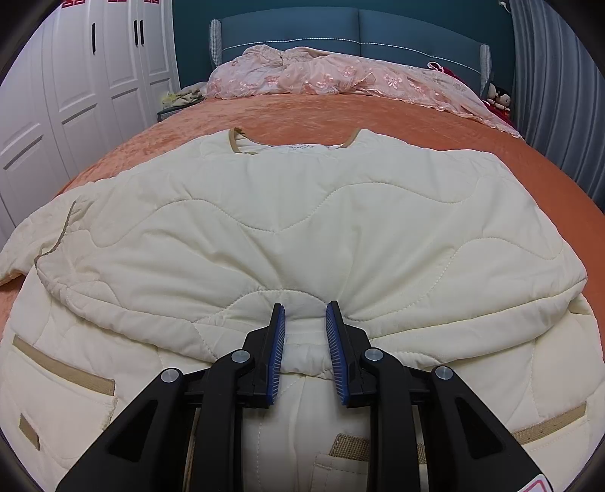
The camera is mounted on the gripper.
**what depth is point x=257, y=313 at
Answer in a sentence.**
The depth is 11.4 cm.

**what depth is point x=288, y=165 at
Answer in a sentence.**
The depth is 17.0 cm.

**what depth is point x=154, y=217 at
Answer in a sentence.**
The depth is 14.1 cm.

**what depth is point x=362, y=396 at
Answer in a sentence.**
The depth is 6.3 cm.

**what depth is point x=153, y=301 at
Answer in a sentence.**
The depth is 10.9 cm.

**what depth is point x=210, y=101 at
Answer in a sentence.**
The depth is 85.4 cm.

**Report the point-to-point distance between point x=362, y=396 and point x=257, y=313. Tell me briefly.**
Roughly 6.7 cm in a straight line.

